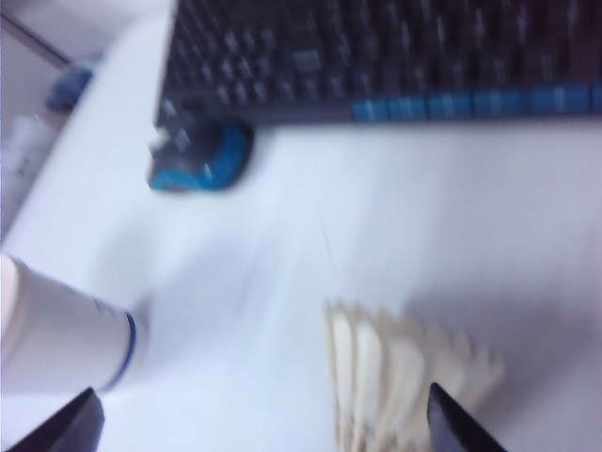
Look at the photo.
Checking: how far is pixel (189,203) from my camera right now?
0.337 m.
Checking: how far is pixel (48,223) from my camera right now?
0.459 m.
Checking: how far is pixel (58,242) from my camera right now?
0.427 m.
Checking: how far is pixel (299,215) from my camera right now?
0.265 m.
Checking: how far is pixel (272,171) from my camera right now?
0.298 m.
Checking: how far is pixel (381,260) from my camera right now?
0.220 m.
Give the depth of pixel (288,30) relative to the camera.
0.293 m.
